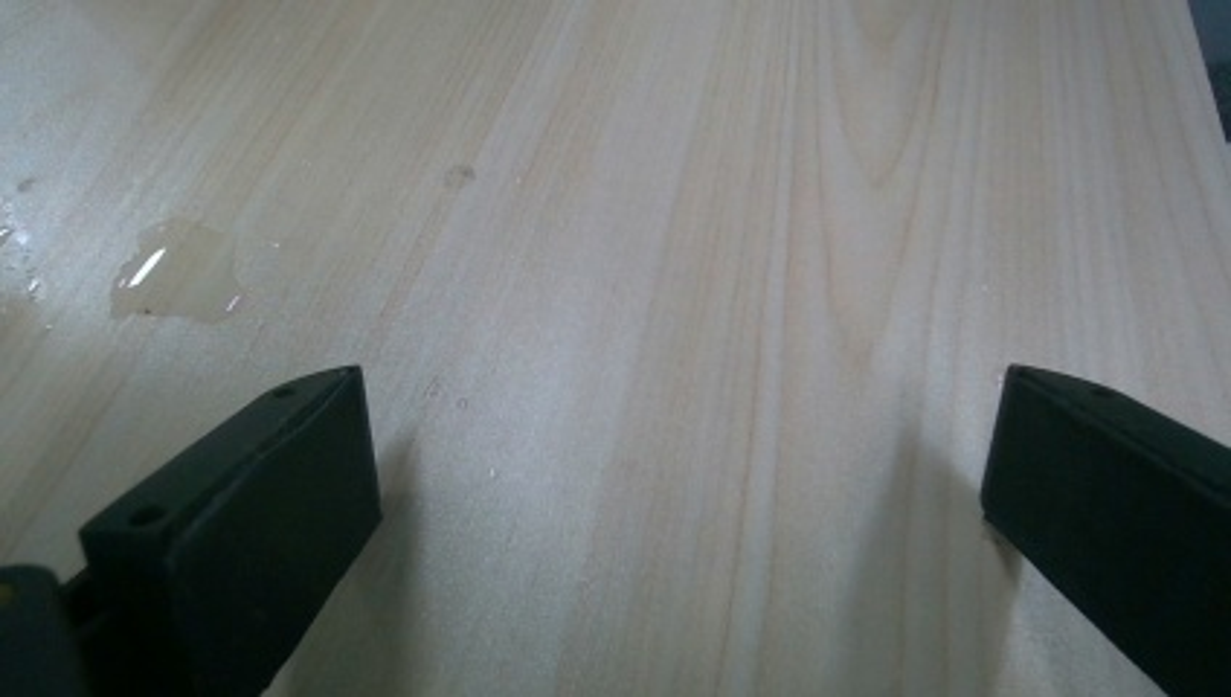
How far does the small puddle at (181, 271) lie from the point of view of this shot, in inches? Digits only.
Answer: 4.5
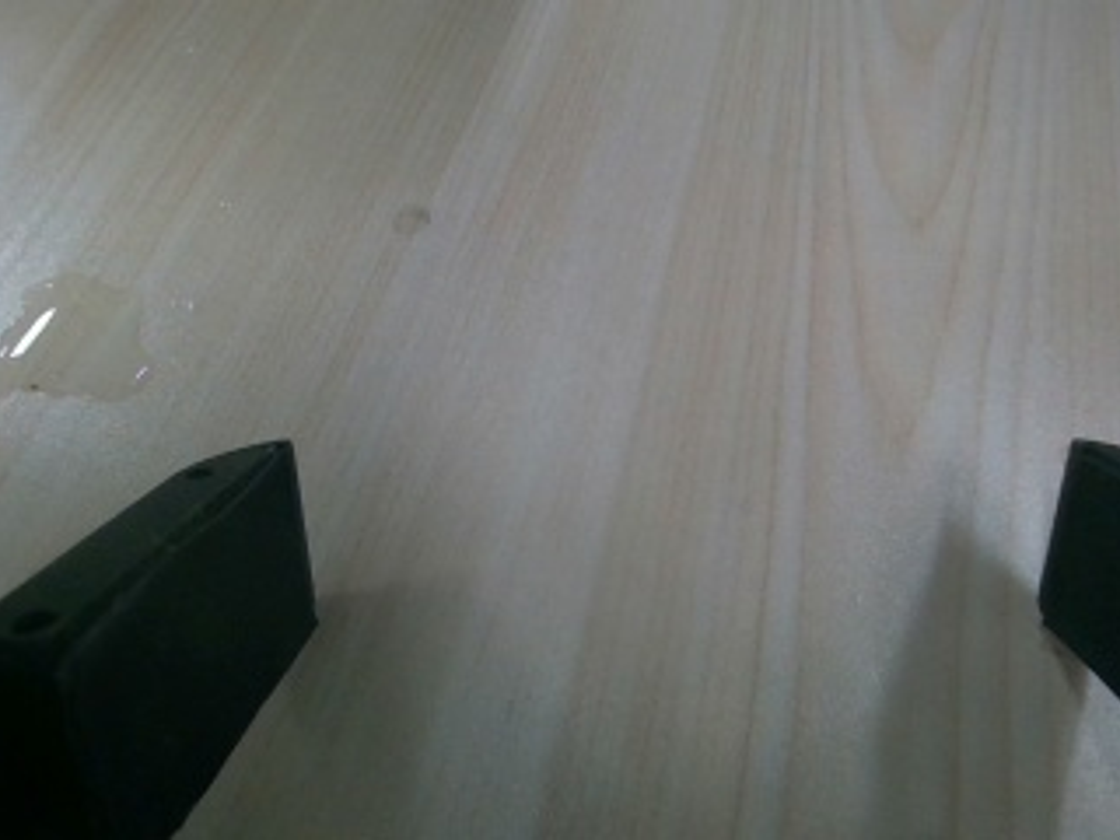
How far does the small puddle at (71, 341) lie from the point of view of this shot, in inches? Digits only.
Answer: 4.5
